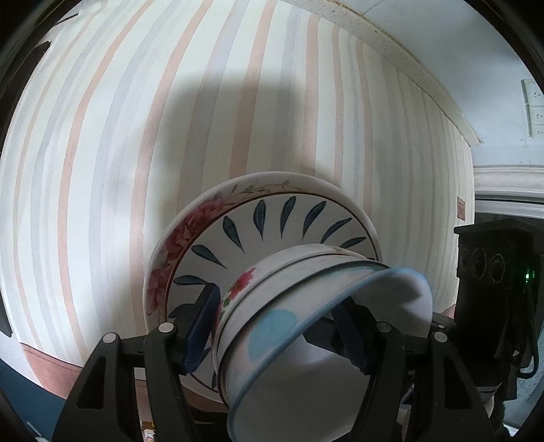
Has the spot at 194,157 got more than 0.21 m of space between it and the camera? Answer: No
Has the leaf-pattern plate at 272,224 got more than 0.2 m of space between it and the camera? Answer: No
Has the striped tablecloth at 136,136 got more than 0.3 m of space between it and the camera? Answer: No
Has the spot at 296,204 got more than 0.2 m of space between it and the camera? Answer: No
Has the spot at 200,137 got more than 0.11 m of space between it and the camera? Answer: Yes
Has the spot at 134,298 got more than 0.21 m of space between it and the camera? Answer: No
